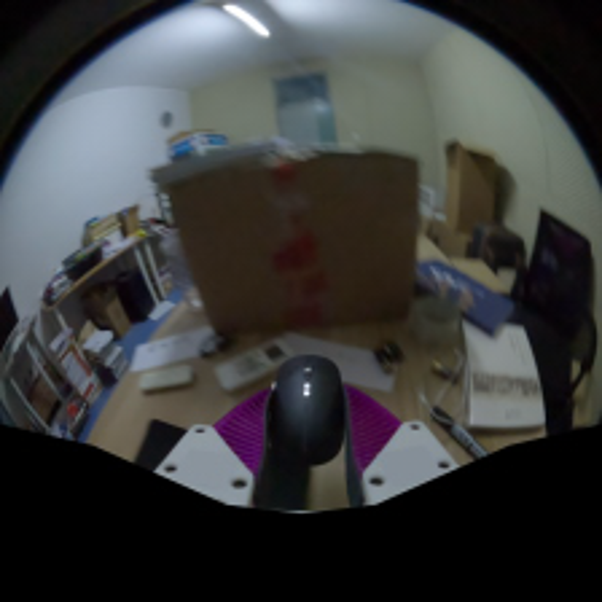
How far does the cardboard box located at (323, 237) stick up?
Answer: 0.306 metres.
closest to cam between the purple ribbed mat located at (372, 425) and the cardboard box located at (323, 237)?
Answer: The purple ribbed mat.
